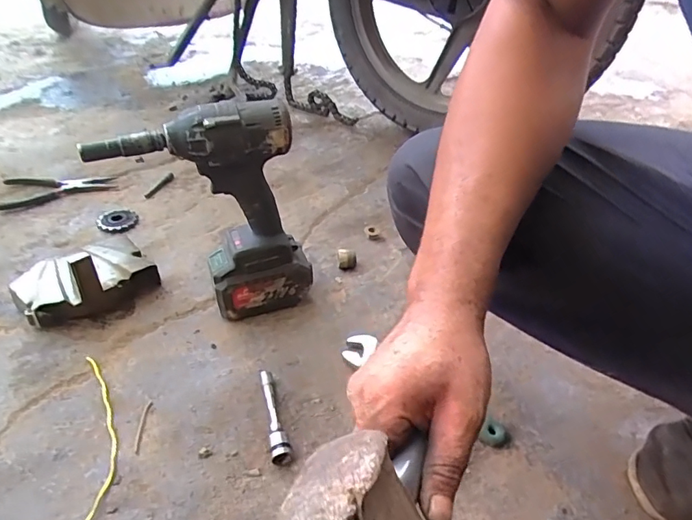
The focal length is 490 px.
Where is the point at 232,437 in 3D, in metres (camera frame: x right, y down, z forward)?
(-0.116, 0.181, 0.501)

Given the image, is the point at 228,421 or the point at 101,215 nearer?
the point at 228,421

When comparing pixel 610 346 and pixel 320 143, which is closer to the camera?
pixel 610 346

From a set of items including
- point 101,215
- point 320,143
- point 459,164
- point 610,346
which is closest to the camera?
point 459,164

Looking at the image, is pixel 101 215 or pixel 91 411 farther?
pixel 101 215

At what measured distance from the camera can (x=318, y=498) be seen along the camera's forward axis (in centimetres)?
22.9

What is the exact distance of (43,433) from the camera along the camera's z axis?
50.1 centimetres

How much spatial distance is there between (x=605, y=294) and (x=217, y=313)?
0.448 m

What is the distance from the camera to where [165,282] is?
0.688 m

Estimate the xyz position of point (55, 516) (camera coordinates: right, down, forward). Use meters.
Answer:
(-0.258, 0.228, 0.437)

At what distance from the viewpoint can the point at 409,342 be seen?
0.304 meters

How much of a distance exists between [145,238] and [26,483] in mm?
392

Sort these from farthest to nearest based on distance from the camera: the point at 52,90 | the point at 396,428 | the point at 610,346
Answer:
the point at 52,90 > the point at 610,346 > the point at 396,428

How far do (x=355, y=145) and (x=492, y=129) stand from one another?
720 mm

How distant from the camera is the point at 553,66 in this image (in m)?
0.349

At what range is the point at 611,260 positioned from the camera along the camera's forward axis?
408mm

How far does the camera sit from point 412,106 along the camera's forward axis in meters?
1.081

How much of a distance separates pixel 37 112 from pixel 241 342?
912 mm

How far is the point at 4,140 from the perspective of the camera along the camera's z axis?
3.359ft

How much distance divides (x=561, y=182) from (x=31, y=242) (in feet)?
2.467

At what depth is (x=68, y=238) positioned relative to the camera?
768 mm

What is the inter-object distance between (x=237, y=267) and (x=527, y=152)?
360 mm

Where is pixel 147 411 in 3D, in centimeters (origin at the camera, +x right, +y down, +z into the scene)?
(-21.2, 16.1, 52.5)
